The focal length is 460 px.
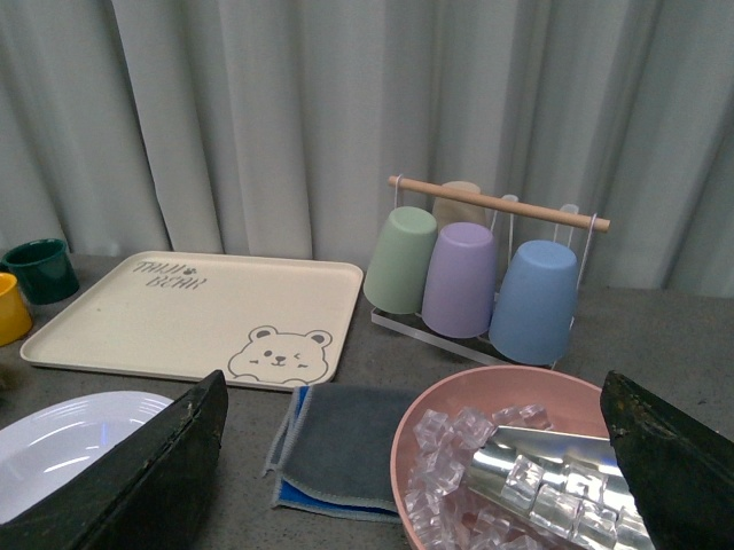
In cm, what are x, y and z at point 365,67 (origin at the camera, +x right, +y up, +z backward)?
(-0.3, 26.1, -55.4)

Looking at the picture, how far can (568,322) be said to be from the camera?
1.435 ft

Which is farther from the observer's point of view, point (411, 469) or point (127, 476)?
point (411, 469)

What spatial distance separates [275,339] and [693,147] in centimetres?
58.1

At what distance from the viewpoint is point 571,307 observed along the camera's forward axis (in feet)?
1.410

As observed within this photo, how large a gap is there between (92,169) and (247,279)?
280 millimetres

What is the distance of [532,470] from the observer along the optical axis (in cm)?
30.8

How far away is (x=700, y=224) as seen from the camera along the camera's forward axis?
64.7 centimetres

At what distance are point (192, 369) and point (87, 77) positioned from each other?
411mm

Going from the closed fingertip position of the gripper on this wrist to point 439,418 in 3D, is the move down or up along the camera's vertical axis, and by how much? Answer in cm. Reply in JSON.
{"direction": "down", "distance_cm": 8.4}

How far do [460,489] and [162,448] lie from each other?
288 millimetres

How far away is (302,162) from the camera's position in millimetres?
637

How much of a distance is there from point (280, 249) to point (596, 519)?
1.830 ft

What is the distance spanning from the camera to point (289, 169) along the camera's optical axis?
63.3cm

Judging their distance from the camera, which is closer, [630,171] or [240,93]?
[240,93]

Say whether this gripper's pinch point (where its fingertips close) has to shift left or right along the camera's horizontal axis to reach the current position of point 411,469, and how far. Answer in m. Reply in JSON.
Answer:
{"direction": "right", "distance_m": 0.023}

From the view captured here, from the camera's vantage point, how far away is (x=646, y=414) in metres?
0.085

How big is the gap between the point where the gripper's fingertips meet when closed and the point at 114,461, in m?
0.056

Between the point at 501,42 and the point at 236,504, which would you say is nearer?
the point at 236,504

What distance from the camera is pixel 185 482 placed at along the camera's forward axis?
0.266 feet

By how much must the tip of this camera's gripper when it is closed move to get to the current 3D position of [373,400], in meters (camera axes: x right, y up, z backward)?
(-0.002, -0.098, -0.358)

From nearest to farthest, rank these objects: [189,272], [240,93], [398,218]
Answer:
[398,218] < [240,93] < [189,272]

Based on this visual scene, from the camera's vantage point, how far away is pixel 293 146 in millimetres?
617

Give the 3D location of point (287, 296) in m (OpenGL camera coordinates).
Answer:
(-0.115, -0.022, -0.653)

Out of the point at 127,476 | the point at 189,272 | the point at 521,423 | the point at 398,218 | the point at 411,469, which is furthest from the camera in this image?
the point at 189,272

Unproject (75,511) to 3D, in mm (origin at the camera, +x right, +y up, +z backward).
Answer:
(-40, -32, -62)

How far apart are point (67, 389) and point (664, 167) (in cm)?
78.3
